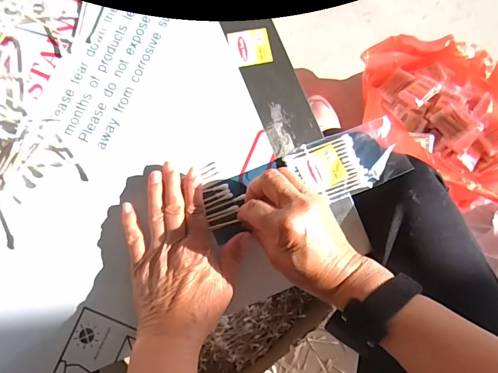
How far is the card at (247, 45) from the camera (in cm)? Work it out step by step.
Edges: (230, 48), (269, 40)
True span ≈ 4.4 cm
Span in the image = √((269 - 230)² + (48 - 40)²) = 40 px
Focal length ≈ 360 px
Depth = focal length × true span / span in the image = 360 × 4.4 / 40 = 39.6 cm
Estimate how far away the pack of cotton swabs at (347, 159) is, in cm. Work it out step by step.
Edges: (285, 166), (390, 128)
True span ≈ 11.6 cm
Span in the image = √((390 - 285)² + (166 - 128)²) = 112 px
Depth = focal length × true span / span in the image = 360 × 11.6 / 112 = 37.3 cm
